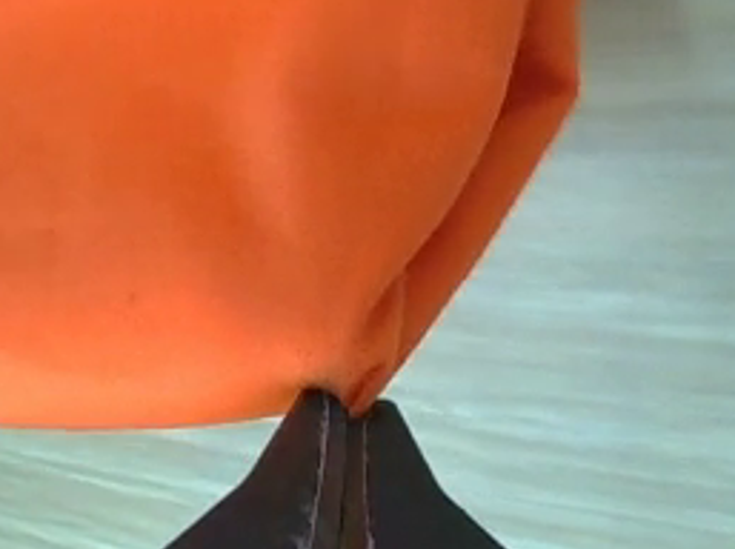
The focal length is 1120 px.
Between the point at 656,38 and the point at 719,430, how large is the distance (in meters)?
0.08

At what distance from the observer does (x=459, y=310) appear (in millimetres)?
252

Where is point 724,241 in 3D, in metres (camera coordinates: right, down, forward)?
(0.068, -0.006, 0.211)

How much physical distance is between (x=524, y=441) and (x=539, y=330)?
2.9cm

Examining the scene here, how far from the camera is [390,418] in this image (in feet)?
0.42

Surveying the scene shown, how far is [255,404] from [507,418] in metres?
0.11

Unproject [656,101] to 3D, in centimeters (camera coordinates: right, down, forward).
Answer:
(5.4, -3.2, 20.8)

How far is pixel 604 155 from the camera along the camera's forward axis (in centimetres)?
21.8

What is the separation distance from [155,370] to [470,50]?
0.234ft

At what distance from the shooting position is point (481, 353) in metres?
0.25

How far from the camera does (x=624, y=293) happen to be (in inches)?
8.94

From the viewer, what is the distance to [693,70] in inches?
7.95

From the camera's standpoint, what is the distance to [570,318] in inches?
9.29

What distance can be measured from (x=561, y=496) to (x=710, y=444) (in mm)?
40

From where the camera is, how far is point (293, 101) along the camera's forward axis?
0.19m

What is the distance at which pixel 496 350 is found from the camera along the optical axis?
25.0 cm

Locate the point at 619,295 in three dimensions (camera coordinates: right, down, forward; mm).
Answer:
(51, 4, 228)
